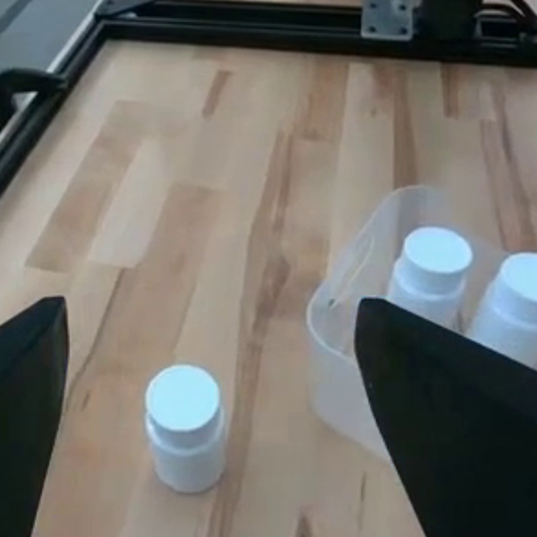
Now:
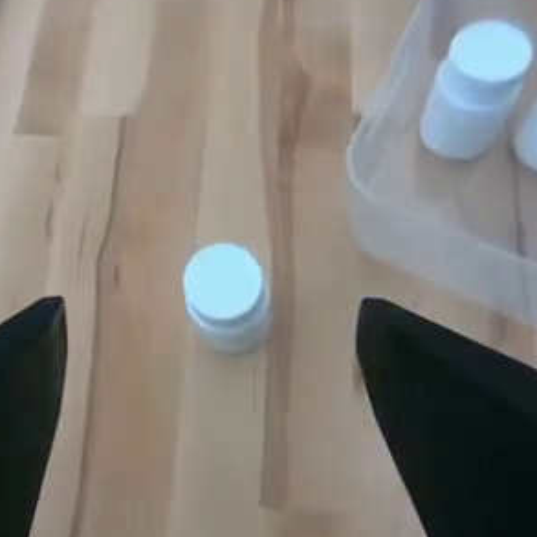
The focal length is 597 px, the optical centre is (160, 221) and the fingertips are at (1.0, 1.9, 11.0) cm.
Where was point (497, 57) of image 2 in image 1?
[442, 253]
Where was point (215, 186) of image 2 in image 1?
[193, 336]
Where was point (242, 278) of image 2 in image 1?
[201, 395]
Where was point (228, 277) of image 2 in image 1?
[189, 393]
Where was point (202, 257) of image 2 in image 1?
[168, 373]
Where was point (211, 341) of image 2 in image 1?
[163, 471]
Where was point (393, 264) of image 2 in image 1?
[344, 434]
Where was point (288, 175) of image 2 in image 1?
[261, 338]
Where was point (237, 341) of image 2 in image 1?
[188, 470]
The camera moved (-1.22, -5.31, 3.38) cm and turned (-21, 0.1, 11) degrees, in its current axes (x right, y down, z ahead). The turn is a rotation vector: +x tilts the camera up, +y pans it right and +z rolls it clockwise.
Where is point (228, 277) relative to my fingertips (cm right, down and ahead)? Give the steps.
Same point in image 1: (189, 393)
Lens distortion: small
With the camera's turn undone = (189, 393) rotated by (21, -0.1, -11) degrees = (197, 163)
Shift in y = 163 - 277 = -114 px
Pixels from centre = 163 - 221 = -58 px
Depth = (focal length * move down - pixels from centre * move ahead) / shift = (597 * (-5.31) - (-58) * 3.38) / (-114) = (-3170.07 - (-196.04)) / (-114) = -2974.03 / (-114) = 26.1 cm
Right of the camera = (x - centre x) * depth / focal length = (228 - 160) * 26.1 / 597 = 3.0 cm
Down from the camera = (y - centre y) * depth / focal length = (277 - 221) * 26.1 / 597 = 2.4 cm
From the fingertips = (right, down, depth) - fingertips = (3.0, 2.4, 26.1) - (1.0, 1.9, 11.0) = (2.0, 0.5, 15.1) cm
Between the fingers? no
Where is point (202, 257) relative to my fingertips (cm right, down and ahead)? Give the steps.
Same point in image 1: (168, 373)
Lens distortion: small
With the camera's turn undone = (168, 373) rotated by (21, -0.1, -11) degrees = (174, 148)
Shift in y = 148 - 257 = -109 px
Pixels from centre = 148 - 221 = -73 px
Depth = (focal length * move down - pixels from centre * move ahead) / shift = (597 * (-5.31) - (-73) * 3.38) / (-109) = (-3170.07 - (-246.74)) / (-109) = -2923.33 / (-109) = 26.8 cm
Right of the camera = (x - centre x) * depth / focal length = (202 - 160) * 26.8 / 597 = 1.9 cm
Down from the camera = (y - centre y) * depth / focal length = (257 - 221) * 26.8 / 597 = 1.6 cm
From the fingertips = (right, down, depth) - fingertips = (1.9, 1.6, 26.8) - (1.0, 1.9, 11.0) = (0.9, -0.3, 15.8) cm
Between the fingers? no
